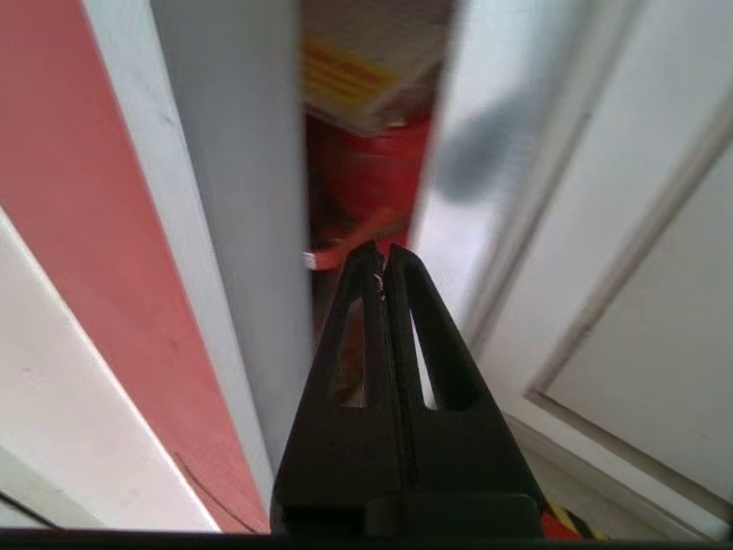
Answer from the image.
Estimate how far from the lens the point at (679, 413) is. In m, please. Leave out the unit. -> 1.055
I'd like to know which is nearer the camera: the point at (660, 486) or the point at (647, 207). -> point at (647, 207)
Is the point at (716, 342) set back farther from the camera than the point at (54, 334)? (yes/no) -> Yes
whether the point at (54, 457) is farther from the viewer than the point at (571, 187)
(yes/no) -> No
Say how far the point at (571, 187) is from the point at (679, 413). In m, please. Leave out the unit. -> 0.581
